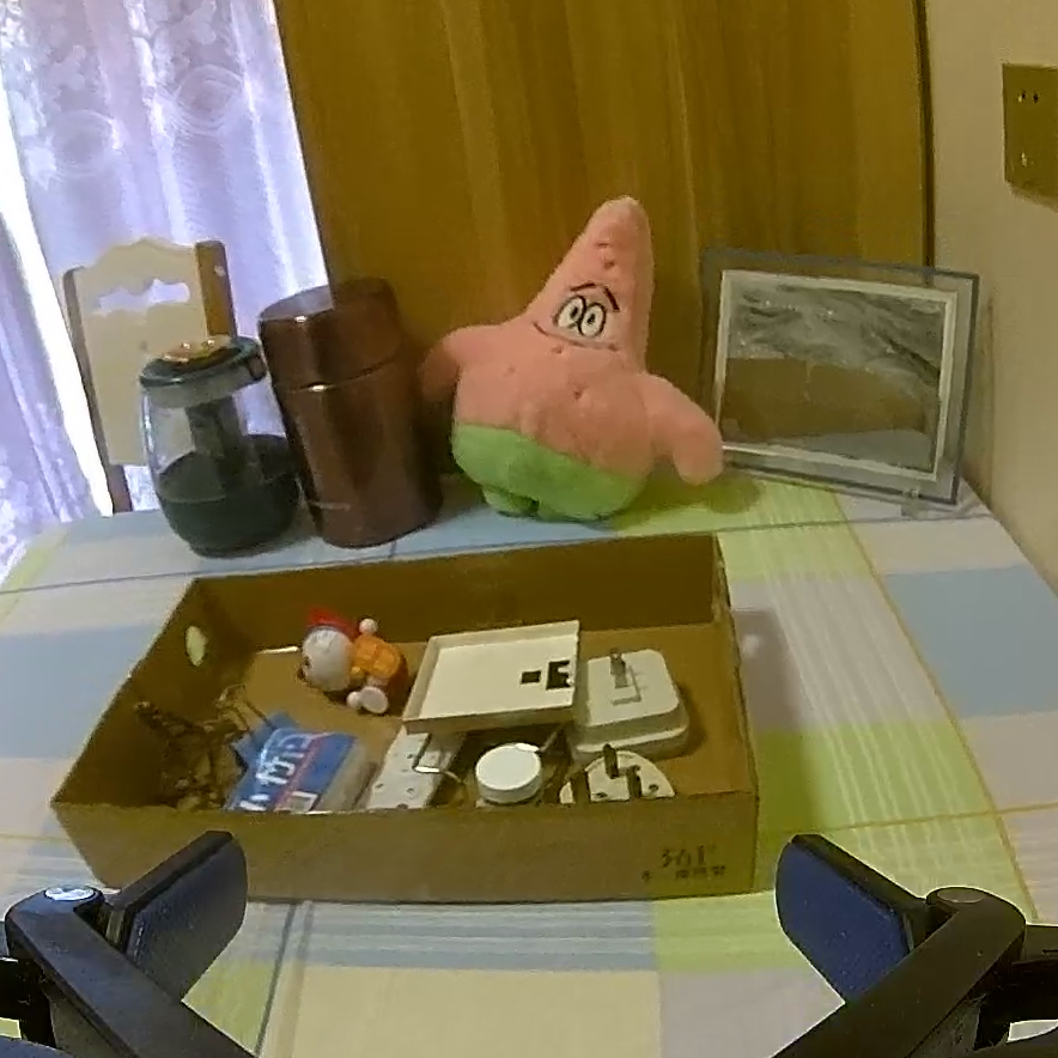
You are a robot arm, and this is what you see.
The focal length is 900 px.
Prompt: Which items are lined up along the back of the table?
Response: A glass pot, a brown canister, a plush toy and a picture frame

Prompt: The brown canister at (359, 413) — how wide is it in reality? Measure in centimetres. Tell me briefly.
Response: The estimated width of the brown canister at (359, 413) is 10.9 cm.

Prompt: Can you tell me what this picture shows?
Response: A table with a checked cloth holds an open cardboard box of small odds and ends, with a pink plush toy, containers and a framed picture behind it.

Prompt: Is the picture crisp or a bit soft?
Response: A bit soft and grainy

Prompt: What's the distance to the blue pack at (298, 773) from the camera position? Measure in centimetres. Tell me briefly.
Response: In this image, the depth of the blue pack at (298, 773) is roughly 44.1 cm.

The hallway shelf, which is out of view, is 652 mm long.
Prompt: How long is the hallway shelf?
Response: 652 mm

